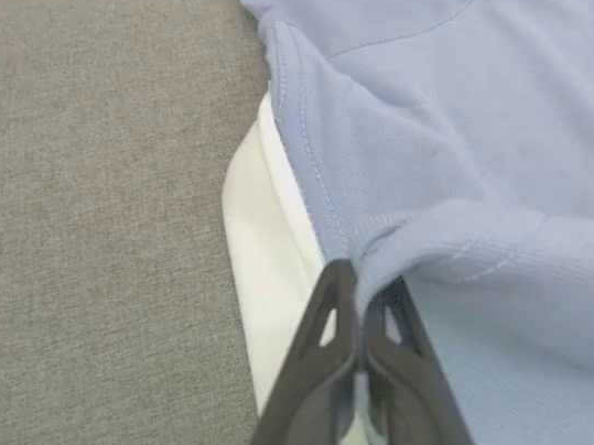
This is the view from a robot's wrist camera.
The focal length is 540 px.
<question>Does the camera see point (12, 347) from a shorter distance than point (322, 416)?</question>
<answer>no</answer>
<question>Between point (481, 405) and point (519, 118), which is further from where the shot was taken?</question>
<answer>point (519, 118)</answer>
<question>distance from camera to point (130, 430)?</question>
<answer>17.4 centimetres</answer>
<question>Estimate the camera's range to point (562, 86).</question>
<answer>22.0 centimetres</answer>
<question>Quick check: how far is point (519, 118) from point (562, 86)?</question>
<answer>2.6 centimetres</answer>
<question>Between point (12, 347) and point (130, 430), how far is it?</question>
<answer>5.4 centimetres</answer>
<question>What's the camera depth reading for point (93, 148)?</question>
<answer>23.1 centimetres</answer>
